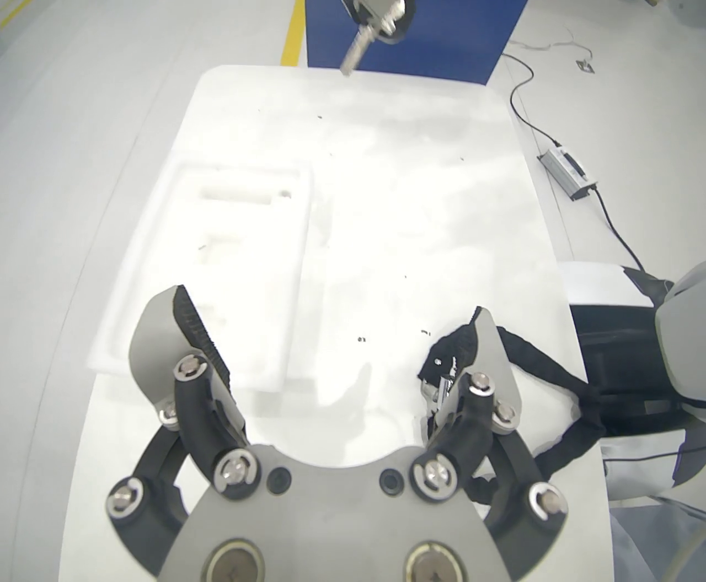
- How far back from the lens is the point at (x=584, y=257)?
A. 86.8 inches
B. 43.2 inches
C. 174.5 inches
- B
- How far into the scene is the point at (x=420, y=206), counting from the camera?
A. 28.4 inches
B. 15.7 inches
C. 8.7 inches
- B
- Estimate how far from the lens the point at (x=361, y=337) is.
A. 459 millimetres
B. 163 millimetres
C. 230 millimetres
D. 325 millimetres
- D
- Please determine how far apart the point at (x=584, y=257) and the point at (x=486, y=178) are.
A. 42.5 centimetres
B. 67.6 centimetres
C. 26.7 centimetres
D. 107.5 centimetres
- D
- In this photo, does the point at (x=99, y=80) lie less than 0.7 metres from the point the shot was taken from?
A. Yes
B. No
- B
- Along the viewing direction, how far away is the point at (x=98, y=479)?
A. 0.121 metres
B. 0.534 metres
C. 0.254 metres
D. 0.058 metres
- C
